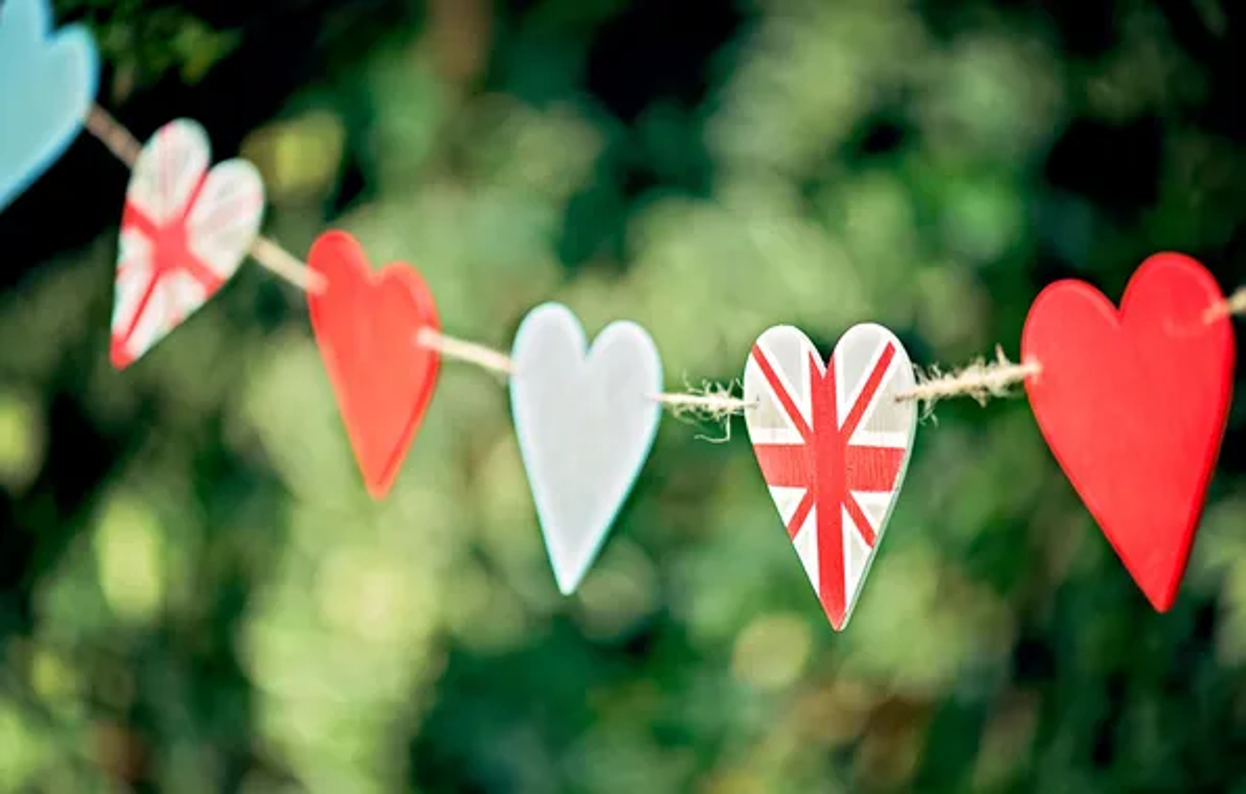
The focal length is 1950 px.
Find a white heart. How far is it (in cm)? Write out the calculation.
Position in the image: (831, 450)
Opposite edges: (843, 335), (843, 627)
Span in pixels = 627 - 335 = 292 px
Actual span ≈ 8.7 cm
Depth = focal length × actual span / span in pixels = 1950 × 8.7 / 292 = 58.1 cm
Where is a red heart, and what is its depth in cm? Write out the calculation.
Position in the image: (1136, 408)
Opposite edges: (1144, 262), (1157, 609)
Span in pixels = √((1157 - 1144)² + (609 - 262)²) = 347 px
Actual span ≈ 9.6 cm
Depth = focal length × actual span / span in pixels = 1950 × 9.6 / 347 = 53.9 cm
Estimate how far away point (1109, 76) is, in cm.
61.2
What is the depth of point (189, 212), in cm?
69.0
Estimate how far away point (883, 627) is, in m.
0.619
